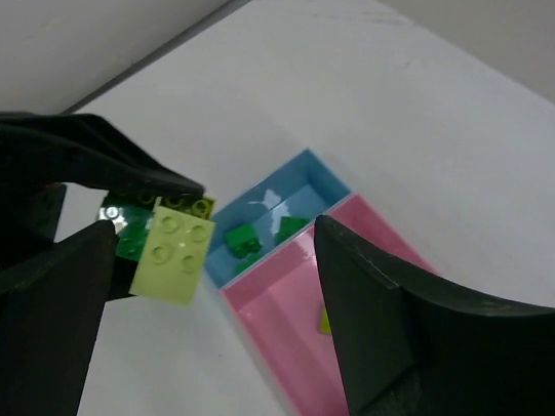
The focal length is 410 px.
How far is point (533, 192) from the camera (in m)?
0.423
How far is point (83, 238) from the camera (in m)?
0.121
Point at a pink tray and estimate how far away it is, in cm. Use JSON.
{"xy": [275, 299], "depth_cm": 43.2}
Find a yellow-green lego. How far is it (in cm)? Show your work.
Location: (168, 271)
Edges: (159, 300), (186, 215)
Size in pixels = sqrt((186 - 159)^2 + (300 - 215)^2) = 89 px
True size: about 4.6 cm
Depth = focal length * true size / size in pixels = 410 * 4.6 / 89 = 21.2 cm
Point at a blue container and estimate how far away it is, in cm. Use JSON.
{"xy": [303, 189], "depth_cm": 48.9}
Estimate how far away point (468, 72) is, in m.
0.519
